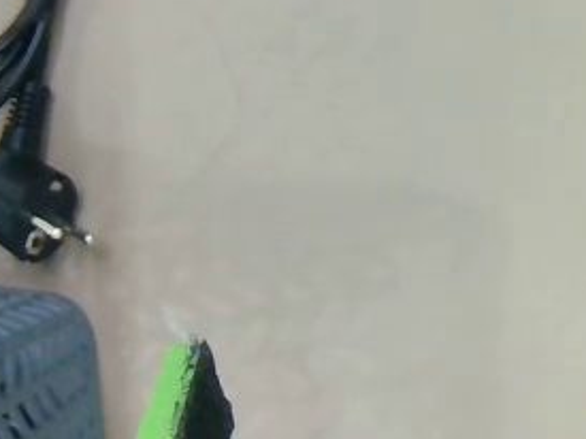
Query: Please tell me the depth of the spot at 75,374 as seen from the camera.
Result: around 29.7 centimeters
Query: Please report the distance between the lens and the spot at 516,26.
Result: around 27.7 centimeters
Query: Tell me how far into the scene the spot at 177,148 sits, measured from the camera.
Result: around 30.3 centimeters
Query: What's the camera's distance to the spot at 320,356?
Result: around 30.4 centimeters
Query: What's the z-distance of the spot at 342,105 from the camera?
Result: around 29.1 centimeters
